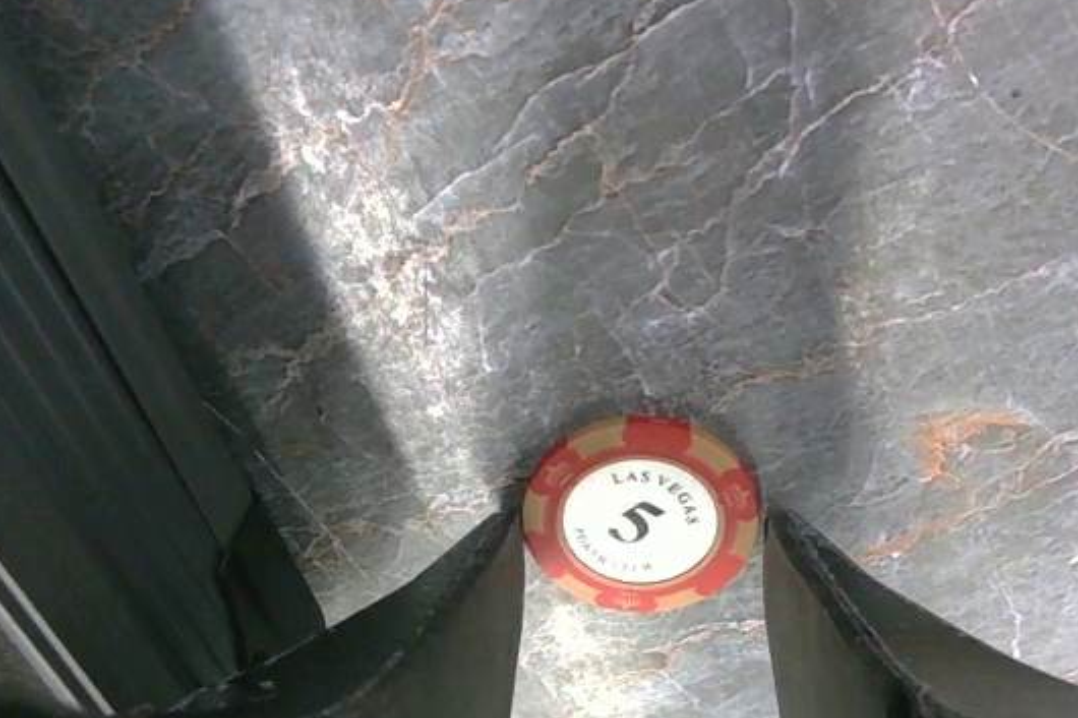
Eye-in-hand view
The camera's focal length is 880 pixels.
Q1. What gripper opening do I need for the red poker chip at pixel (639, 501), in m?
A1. 0.039 m

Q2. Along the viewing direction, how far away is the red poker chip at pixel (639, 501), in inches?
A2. 5.6 in

